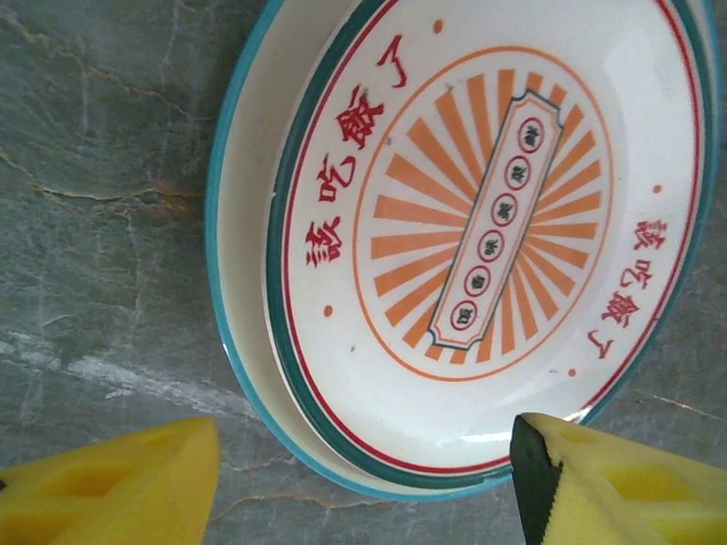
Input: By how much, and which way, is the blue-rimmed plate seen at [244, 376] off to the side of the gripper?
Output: Something like 0.031 m to the left.
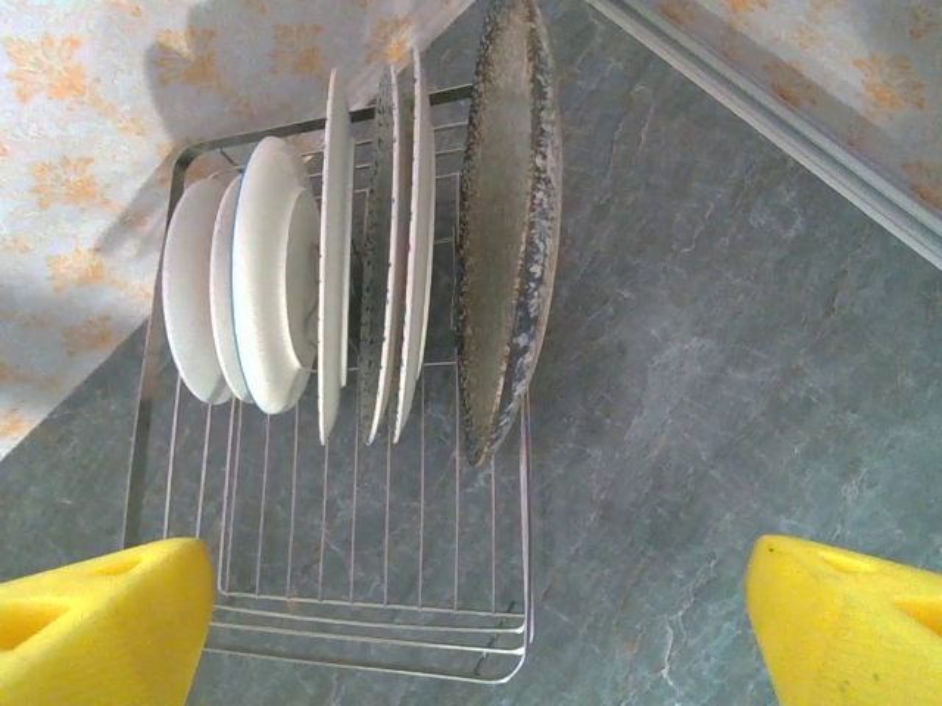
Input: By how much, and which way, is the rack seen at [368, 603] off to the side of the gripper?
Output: Something like 0.091 m to the left.
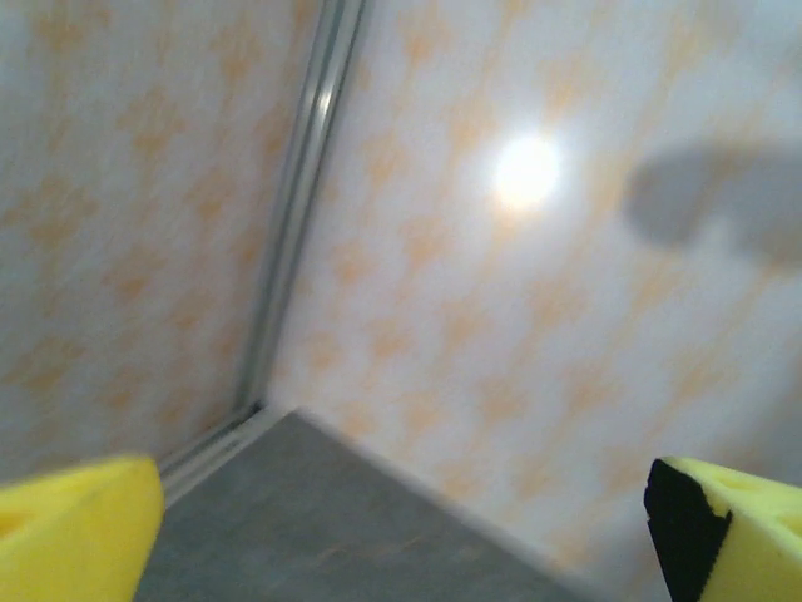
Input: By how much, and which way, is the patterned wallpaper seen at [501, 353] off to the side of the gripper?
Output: Something like 0.105 m to the right.
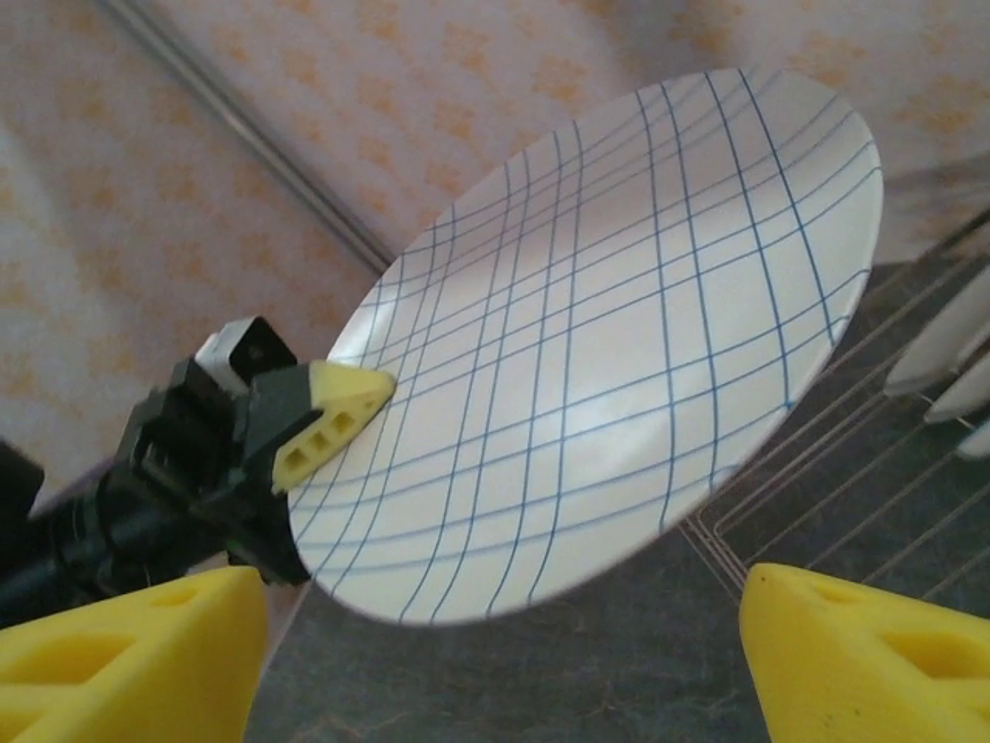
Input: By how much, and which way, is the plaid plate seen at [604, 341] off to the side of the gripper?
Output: Something like 0.034 m to the right.
